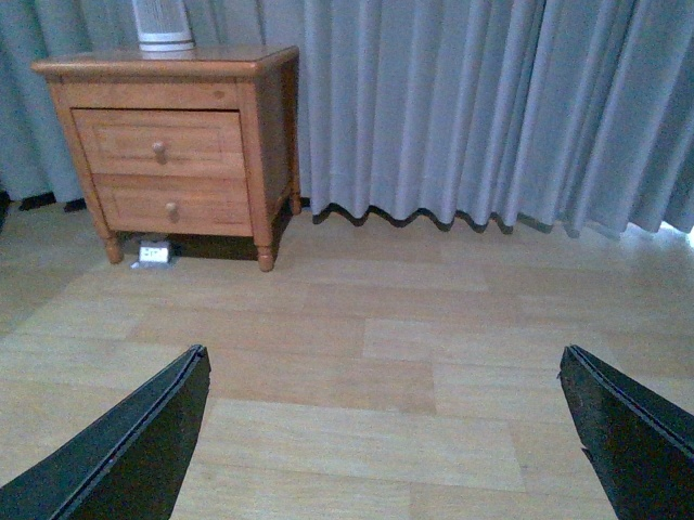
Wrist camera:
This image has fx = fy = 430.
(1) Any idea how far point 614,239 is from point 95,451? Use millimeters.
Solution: roughly 1462 mm
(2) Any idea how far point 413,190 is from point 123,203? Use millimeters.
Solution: roughly 767 mm
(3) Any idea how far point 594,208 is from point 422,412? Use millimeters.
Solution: roughly 851 mm
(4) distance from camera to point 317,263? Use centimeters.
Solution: roughly 116.5 cm
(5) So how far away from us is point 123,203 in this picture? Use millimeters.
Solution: roughly 1027 mm
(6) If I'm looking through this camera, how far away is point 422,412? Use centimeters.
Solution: roughly 75.4 cm
